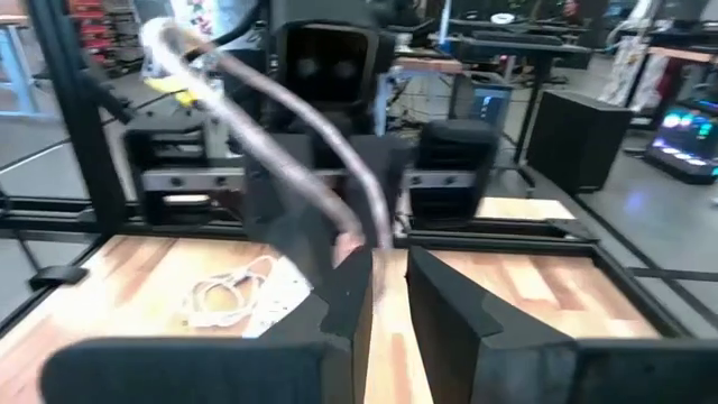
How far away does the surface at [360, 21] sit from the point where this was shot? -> 17.1cm.
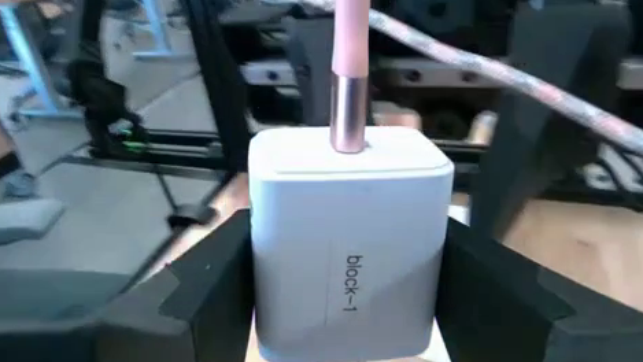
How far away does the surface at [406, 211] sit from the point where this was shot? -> 8.5cm.
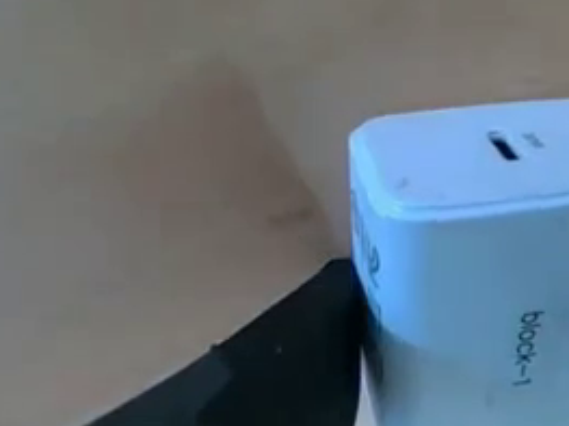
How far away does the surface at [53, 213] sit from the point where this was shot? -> 10.7cm.
